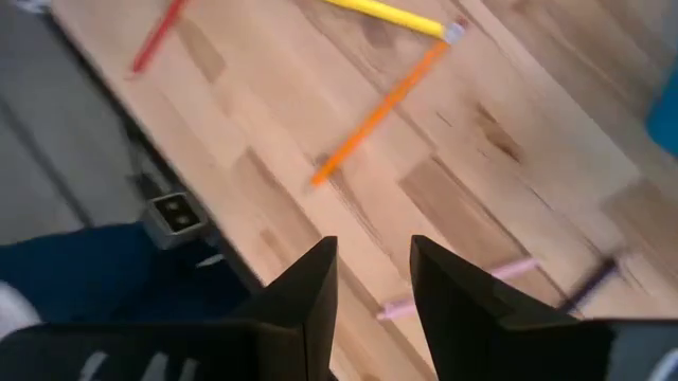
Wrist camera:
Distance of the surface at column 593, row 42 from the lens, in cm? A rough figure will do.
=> 22 centimetres.
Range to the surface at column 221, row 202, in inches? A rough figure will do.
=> 14 inches.
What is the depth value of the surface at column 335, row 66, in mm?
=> 286 millimetres.
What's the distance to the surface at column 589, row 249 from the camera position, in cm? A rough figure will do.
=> 25 centimetres.
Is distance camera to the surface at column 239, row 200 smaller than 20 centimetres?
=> No.
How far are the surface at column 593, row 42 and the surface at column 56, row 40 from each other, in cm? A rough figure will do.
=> 54 centimetres.
